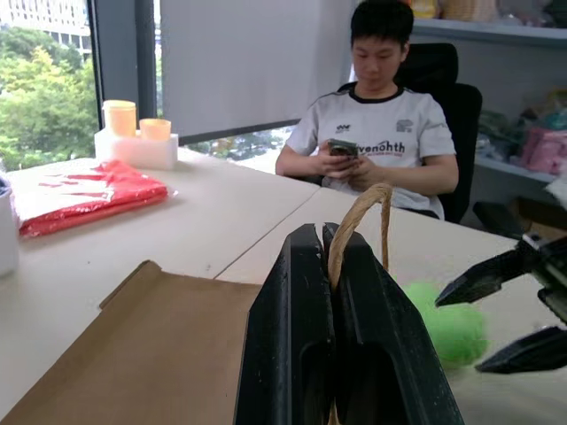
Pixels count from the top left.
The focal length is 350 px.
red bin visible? no
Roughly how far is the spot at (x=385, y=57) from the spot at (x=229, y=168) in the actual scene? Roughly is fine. about 0.62 meters
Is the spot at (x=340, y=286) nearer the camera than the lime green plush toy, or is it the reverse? the spot at (x=340, y=286)
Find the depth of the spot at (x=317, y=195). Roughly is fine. about 0.69 meters
